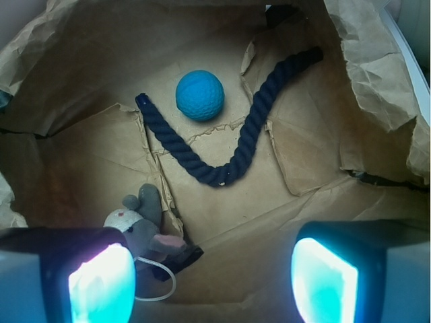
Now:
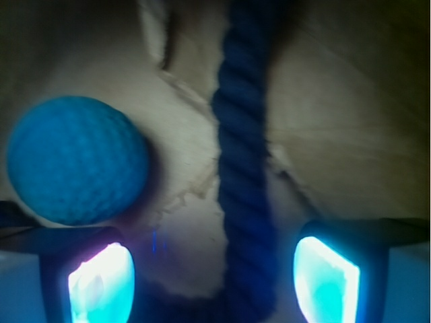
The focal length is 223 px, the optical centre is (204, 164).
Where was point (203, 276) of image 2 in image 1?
[219, 160]
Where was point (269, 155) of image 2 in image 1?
[265, 123]
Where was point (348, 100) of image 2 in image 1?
[305, 117]
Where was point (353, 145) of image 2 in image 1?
[299, 134]
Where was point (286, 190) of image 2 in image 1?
[266, 140]
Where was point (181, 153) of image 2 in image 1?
[232, 109]
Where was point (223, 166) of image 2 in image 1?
[248, 119]
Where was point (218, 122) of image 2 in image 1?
[252, 103]
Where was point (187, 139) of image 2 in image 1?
[237, 104]
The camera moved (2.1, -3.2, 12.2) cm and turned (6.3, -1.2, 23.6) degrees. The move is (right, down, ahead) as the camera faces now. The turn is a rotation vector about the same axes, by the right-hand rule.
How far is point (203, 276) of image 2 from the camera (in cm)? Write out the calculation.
Same point in image 1: (219, 160)
Lens distortion: small
Without the rotation = (219, 160) rotated by (-6.3, 1.2, -23.6) degrees = (226, 177)
Parallax in y = 177 - 276 = -99 px
Pixels from centre = 177 - 164 = 13 px
Depth = (focal length * move down - pixels from centre * move ahead) / parallax = (223 * (-3.2) - 13 * 12.2) / (-99) = (-713.6 - 158.6) / (-99) = -872.2 / (-99) = 8.8 cm
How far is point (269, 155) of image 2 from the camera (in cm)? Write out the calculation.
Same point in image 1: (265, 123)
Lens distortion: small
Without the rotation = (265, 123) rotated by (-6.3, 1.2, -23.6) degrees = (252, 126)
Parallax in y = 126 - 155 = -29 px
Pixels from centre = 126 - 164 = -38 px
Depth = (focal length * move down - pixels from centre * move ahead) / parallax = (223 * (-3.2) - (-38) * 12.2) / (-29) = (-713.6 - (-463.6)) / (-29) = -250 / (-29) = 8.6 cm
